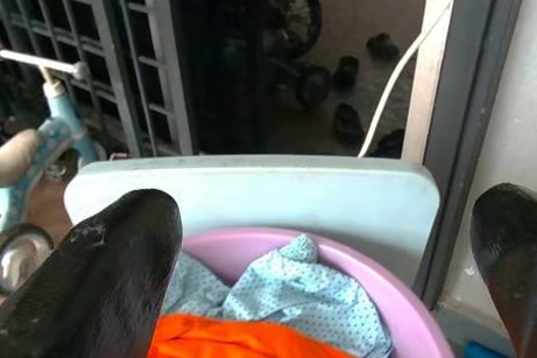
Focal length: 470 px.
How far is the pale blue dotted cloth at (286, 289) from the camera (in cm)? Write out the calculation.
Real size ~ 8.4 cm
Opposite edges: (278, 322), (302, 234)
Apparent size = sqrt((302 - 278)**2 + (322 - 234)**2) = 91 px
Distance from the camera = focal length * real size / apparent size = 470 * 8.4 / 91 = 43.4 cm
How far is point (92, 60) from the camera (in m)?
1.285
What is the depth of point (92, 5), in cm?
113.6
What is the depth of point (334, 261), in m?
0.449
